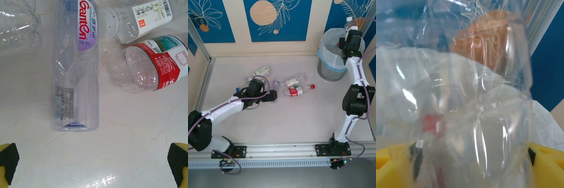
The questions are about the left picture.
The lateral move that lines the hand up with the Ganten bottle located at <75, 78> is 0.7 in left.
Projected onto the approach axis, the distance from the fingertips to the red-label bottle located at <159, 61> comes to 5.8 in.
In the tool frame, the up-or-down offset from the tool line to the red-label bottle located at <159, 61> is 0.8 in up.
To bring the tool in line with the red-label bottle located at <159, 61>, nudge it right.
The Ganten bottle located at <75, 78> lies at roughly 6.6 in from the camera.
